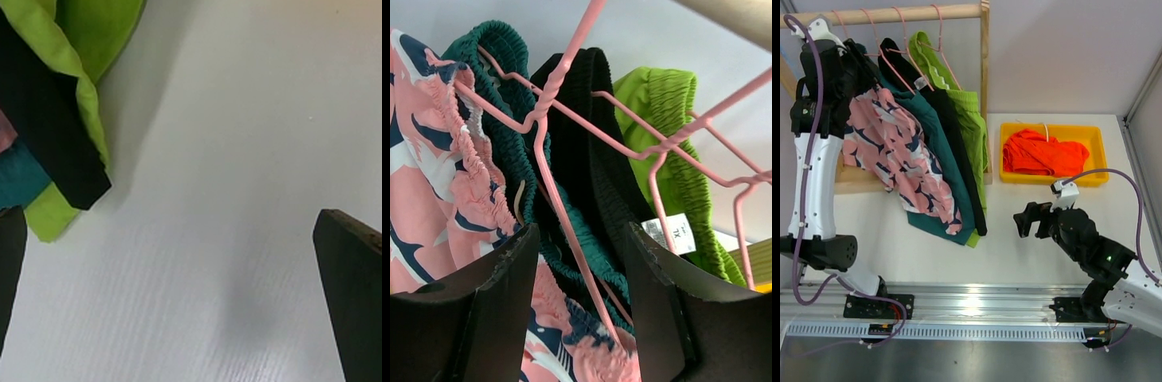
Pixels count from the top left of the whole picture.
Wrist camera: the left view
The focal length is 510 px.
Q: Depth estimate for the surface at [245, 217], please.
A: 32 centimeters
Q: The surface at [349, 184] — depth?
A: 31 centimeters
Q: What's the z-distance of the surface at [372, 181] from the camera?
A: 30 centimeters
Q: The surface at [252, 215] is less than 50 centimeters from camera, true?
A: Yes
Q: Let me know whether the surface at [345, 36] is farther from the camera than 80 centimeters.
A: No
